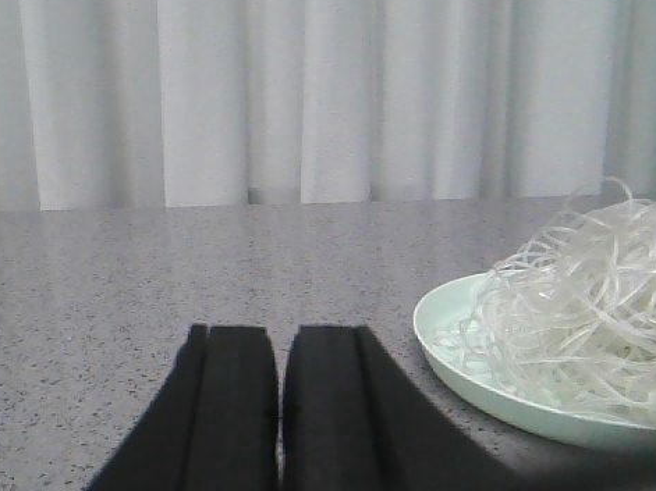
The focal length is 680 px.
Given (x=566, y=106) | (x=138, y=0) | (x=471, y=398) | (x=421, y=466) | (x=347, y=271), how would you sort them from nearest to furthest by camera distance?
1. (x=421, y=466)
2. (x=471, y=398)
3. (x=347, y=271)
4. (x=138, y=0)
5. (x=566, y=106)

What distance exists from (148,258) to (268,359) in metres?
0.477

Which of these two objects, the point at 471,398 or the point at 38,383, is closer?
the point at 471,398

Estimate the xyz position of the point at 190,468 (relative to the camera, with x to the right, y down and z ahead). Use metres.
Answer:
(-0.016, 0.026, 0.079)

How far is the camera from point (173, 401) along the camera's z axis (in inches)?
3.53

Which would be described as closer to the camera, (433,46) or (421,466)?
(421,466)

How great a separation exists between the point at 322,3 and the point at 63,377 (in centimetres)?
45.5

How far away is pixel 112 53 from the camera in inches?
27.59

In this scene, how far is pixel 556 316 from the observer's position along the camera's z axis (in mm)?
324

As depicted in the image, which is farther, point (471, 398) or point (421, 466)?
point (471, 398)

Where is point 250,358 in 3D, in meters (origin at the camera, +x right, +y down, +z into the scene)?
(-0.012, 0.017, 0.103)

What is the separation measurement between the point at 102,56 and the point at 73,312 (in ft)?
1.157

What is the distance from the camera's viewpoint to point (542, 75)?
737 millimetres

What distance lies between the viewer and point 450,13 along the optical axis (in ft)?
2.262

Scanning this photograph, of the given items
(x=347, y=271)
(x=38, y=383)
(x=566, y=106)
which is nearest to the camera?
(x=38, y=383)

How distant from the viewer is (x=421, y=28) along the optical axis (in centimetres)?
71.2

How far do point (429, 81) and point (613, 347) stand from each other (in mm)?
470

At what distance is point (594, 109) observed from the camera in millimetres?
733

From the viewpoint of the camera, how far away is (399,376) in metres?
0.098

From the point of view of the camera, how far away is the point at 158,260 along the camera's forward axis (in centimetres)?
55.5

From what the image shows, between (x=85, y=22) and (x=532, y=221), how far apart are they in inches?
19.08

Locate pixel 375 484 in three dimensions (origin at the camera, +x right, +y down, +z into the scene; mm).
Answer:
(5, 28, 82)

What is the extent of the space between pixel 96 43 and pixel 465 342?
51.0cm
